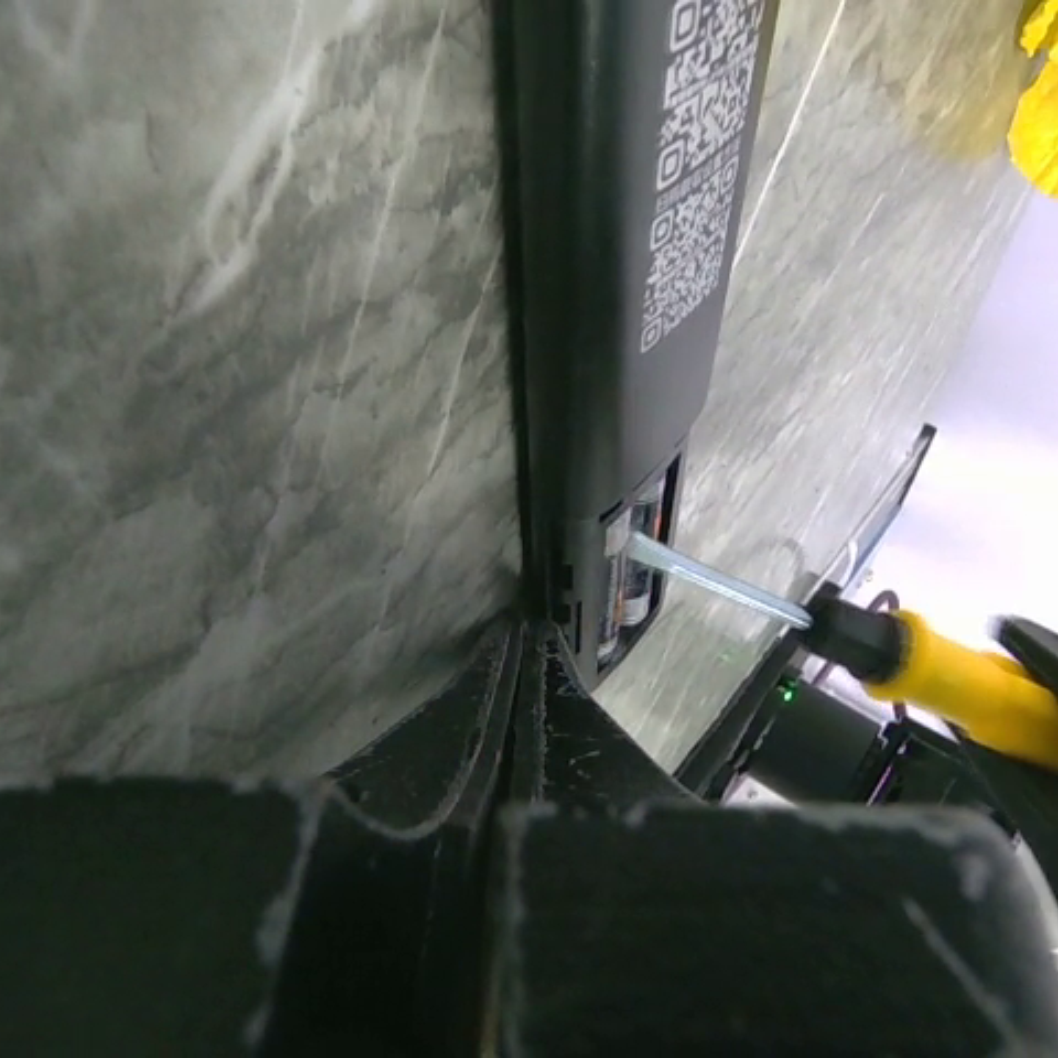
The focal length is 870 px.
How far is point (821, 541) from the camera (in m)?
0.435
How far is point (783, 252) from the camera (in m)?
0.179
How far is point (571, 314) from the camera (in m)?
0.101
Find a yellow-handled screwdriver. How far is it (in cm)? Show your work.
Position in the image: (900, 660)
Edge pixels: (873, 696), (911, 614)
Size in the image = sqrt((911 - 873)**2 + (696 - 614)**2) = 90 px
Real size ~ 1.8 cm
Depth = focal length * real size / size in the image = 870 * 1.8 / 90 = 17.4 cm
